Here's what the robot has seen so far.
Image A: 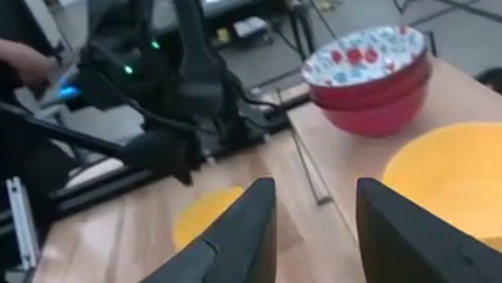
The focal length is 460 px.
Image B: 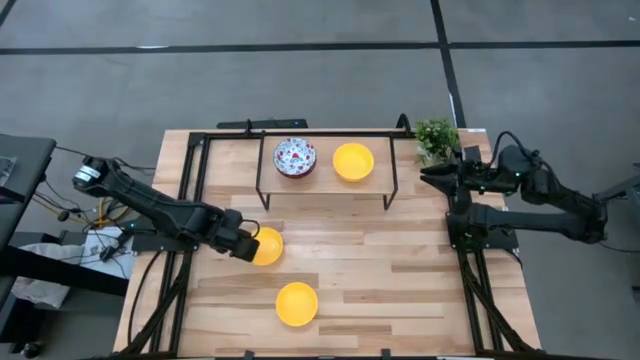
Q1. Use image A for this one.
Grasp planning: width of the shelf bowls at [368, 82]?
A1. About 11.0 centimeters, judging by the image.

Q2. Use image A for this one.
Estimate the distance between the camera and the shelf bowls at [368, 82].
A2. Somewhere near 39.2 centimeters.

